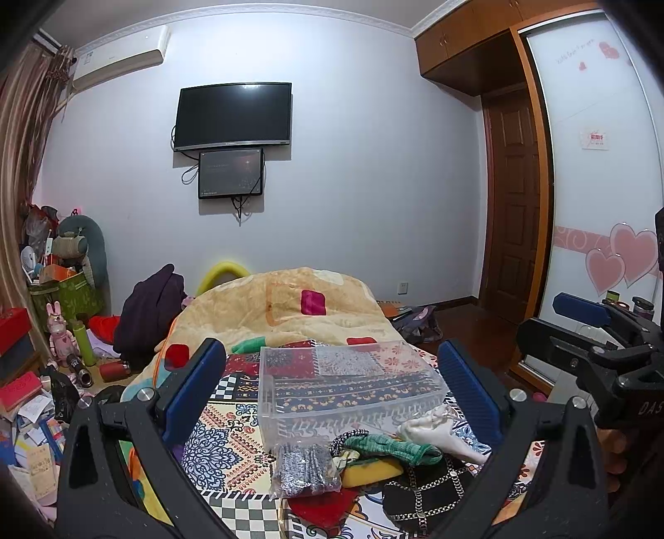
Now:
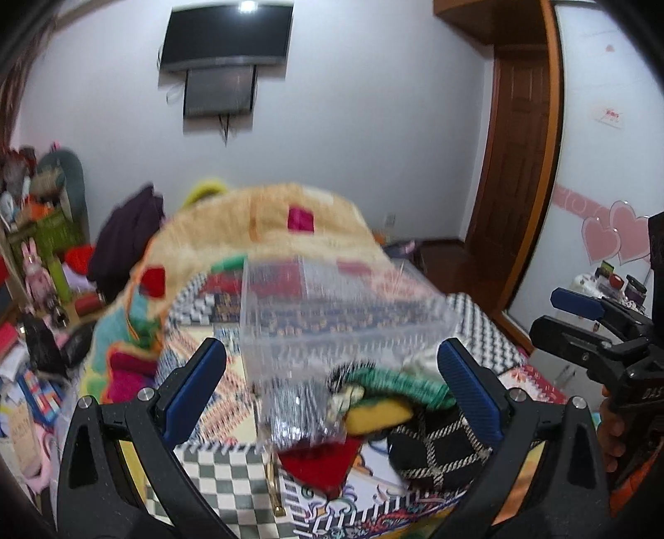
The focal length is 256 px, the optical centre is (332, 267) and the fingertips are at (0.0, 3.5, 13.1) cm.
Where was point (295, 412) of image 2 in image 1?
[301, 469]
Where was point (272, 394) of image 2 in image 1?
[283, 456]
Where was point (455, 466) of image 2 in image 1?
[440, 511]
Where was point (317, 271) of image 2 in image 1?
[328, 352]
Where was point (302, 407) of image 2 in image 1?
[307, 465]
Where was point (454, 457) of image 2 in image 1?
[439, 504]
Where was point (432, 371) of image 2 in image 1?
[418, 435]
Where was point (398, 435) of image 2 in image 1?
[391, 487]
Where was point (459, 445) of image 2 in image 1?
[444, 494]
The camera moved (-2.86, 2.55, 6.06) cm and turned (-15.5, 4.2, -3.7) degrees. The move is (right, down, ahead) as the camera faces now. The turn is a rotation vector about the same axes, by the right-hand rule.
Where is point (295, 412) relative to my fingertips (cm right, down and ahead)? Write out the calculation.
In image 1: (301, 469)
Lens distortion: too large to triangulate
Depth by eye: about 17.4 cm
Right of the camera: about -2.9 cm
Down from the camera: about 11.2 cm
Offset = (right, down, depth) - fingertips = (-2.9, 11.2, 17.4) - (0.0, 3.5, 13.1) = (-2.9, 7.7, 4.3) cm
Would closing now pinch that exact spot? no
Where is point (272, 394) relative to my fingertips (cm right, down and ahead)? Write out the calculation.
In image 1: (283, 456)
Lens distortion: too large to triangulate
Depth by eye: about 19.0 cm
Right of the camera: about -5.0 cm
Down from the camera: about 10.5 cm
Offset = (right, down, depth) - fingertips = (-5.0, 10.5, 19.0) - (0.0, 3.5, 13.1) = (-5.0, 7.0, 5.9) cm
Would closing now pinch that exact spot? no
